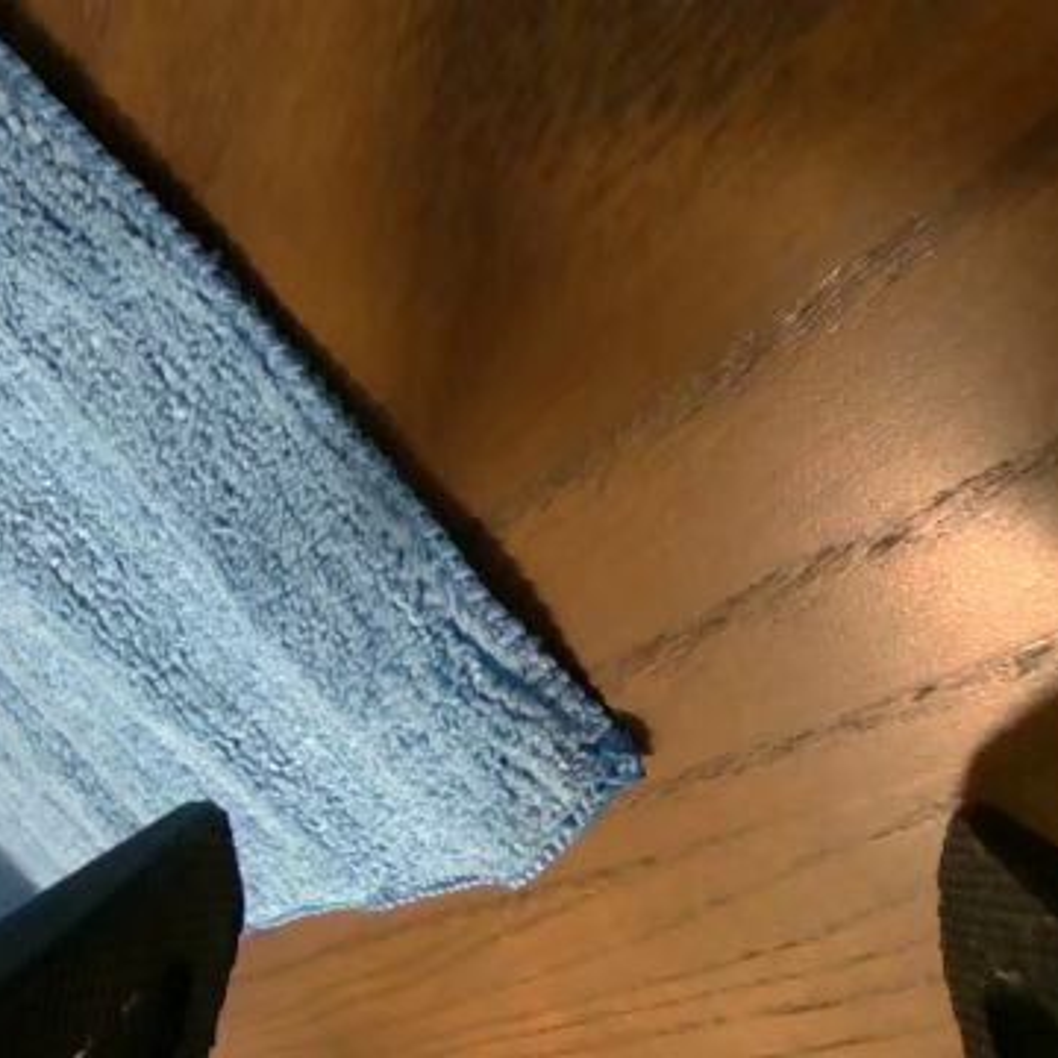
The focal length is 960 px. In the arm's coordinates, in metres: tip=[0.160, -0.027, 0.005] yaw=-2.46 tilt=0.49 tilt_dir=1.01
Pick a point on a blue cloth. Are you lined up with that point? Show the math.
Blue cloth: pixel (45, 545)
Going straight down, the gripper lands at: (659, 734)
Gap right in the picture ≈ -0.108 m
Gap up in the picture ≈ -0.008 m, after correcting for the viewing angle (in raw pixels, the point is above the landing spot)
Picture right, in the arm's axes = (cos(yaw), sin(yaw)) = (cos(-2.46), sin(-2.46)) = (-0.777, -0.630)
Picture up, in the arm's axes = (-sin(yaw), cos(yaw)) = (0.630, -0.777)
Move = gap right × picture right + gap up × picture up = -0.108 × (-0.777, -0.630) + (-0.008) × (0.630, -0.777) = (0.079, 0.074) m
Target = tip + move = (0.160, -0.027) + (0.079, 0.074) = (0.239, 0.047) m
Distance to move = √(0.079² + 0.074²) = 0.108 m
Lined up (within 0.02 m)? 0.108 ≥ 0.02, so no
